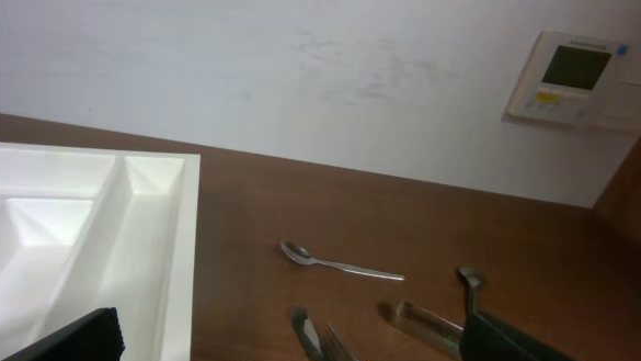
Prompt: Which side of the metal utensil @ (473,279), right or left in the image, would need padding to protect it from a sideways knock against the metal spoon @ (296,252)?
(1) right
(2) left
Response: 2

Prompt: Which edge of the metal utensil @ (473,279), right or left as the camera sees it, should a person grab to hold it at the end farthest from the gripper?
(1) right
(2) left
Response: 1

